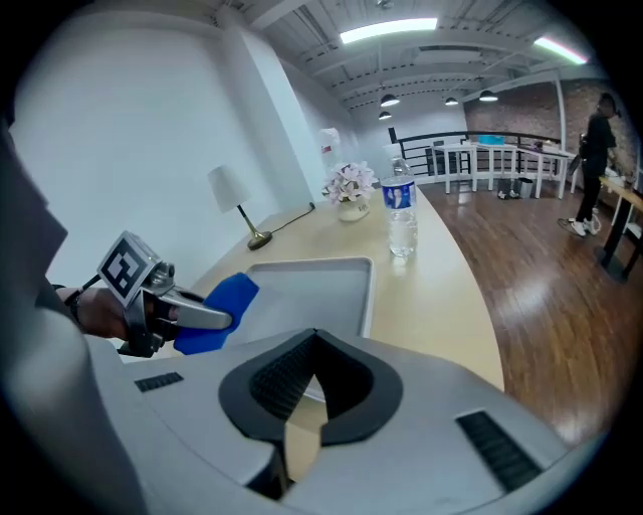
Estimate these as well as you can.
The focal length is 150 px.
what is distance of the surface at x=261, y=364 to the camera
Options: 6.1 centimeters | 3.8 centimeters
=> 6.1 centimeters
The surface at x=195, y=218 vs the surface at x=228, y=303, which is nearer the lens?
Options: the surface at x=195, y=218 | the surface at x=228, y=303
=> the surface at x=228, y=303
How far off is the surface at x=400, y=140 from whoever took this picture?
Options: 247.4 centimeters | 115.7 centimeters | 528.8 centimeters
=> 247.4 centimeters
